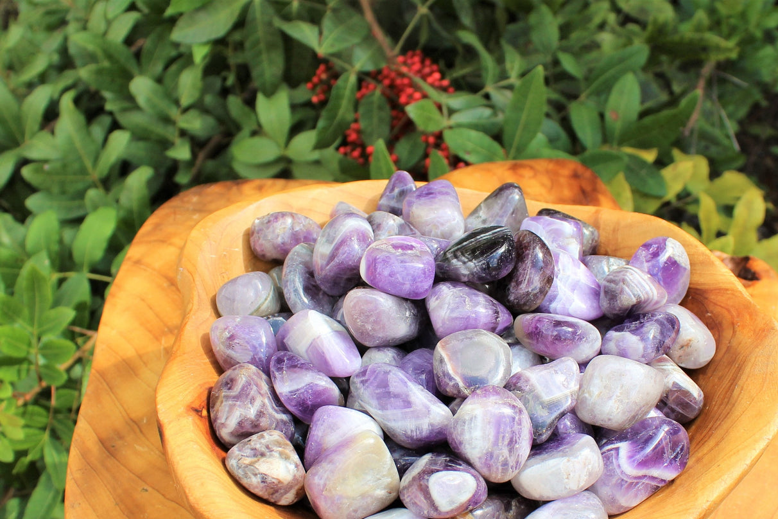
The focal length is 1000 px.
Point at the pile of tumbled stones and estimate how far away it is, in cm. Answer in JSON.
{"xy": [454, 369], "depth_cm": 36.8}
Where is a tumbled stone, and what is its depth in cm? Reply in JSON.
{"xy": [402, 406], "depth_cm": 36.5}
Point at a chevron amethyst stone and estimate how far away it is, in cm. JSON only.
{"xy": [640, 462], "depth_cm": 35.7}
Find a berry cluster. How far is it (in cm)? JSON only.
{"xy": [395, 97], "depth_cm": 60.1}
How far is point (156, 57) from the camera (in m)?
0.600
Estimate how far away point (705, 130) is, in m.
0.656
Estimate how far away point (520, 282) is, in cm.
39.4
